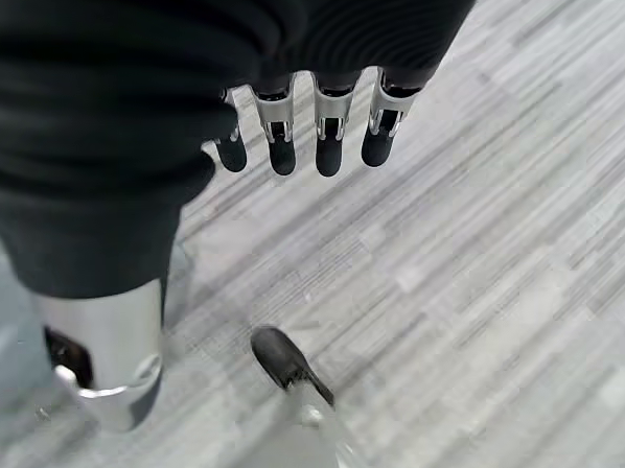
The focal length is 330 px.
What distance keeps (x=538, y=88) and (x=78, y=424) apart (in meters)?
1.108

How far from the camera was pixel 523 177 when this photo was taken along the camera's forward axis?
0.683 meters

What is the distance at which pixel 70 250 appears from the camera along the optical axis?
59 millimetres

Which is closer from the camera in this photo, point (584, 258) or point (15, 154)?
point (15, 154)

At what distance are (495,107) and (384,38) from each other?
0.777 m

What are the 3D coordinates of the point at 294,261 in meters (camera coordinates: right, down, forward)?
(-0.034, 0.053, 0.618)

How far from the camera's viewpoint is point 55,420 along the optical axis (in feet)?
1.746

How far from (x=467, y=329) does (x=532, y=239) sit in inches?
8.67

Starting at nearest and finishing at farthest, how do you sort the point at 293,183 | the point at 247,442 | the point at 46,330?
the point at 46,330
the point at 247,442
the point at 293,183

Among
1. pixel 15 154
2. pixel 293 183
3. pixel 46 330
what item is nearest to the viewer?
pixel 15 154

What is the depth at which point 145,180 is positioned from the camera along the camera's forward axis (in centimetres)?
6.1

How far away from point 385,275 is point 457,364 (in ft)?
0.648

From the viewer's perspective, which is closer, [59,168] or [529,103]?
[59,168]

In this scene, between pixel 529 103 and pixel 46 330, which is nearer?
pixel 46 330

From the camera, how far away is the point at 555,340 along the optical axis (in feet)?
1.958

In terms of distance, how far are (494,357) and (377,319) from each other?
8.47 inches

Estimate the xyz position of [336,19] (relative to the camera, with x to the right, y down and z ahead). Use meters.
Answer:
(0.005, -0.045, 0.072)

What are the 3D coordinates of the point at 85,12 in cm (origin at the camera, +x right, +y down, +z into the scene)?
(-3.0, -2.9, 4.4)

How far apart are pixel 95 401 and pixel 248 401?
52.6 cm

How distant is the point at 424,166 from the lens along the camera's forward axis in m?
0.682

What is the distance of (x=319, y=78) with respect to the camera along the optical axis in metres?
0.133

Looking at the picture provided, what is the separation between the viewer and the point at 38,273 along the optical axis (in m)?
0.062

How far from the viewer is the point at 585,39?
790 millimetres
